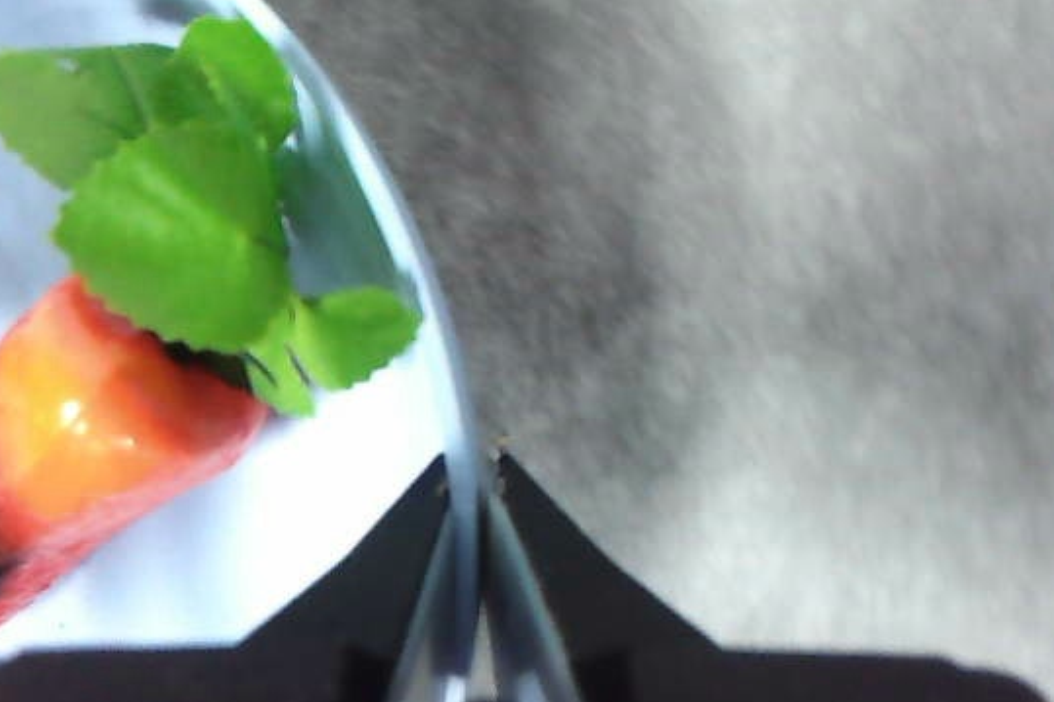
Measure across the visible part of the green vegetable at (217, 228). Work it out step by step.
Real size ≈ 5.7 cm
Opposite edges: (103, 47), (315, 385)
Size in the image = √((315 - 103)² + (385 - 47)²) = 399 px
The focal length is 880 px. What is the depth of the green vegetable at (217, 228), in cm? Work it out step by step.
Depth = focal length × real size / size in the image = 880 × 5.7 / 399 = 12.6 cm
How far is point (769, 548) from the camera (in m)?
0.159
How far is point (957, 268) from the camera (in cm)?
14.2
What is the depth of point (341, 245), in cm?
14.5
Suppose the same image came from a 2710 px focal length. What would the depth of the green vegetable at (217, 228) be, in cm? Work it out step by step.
Depth = focal length × real size / size in the image = 2710 × 5.7 / 399 = 38.7 cm
